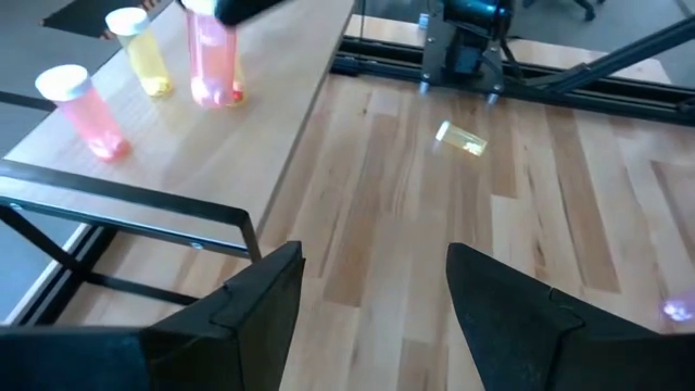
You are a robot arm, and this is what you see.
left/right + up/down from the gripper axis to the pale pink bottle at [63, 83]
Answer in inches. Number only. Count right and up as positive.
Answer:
-7, 2
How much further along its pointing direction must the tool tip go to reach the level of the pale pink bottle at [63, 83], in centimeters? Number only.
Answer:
12
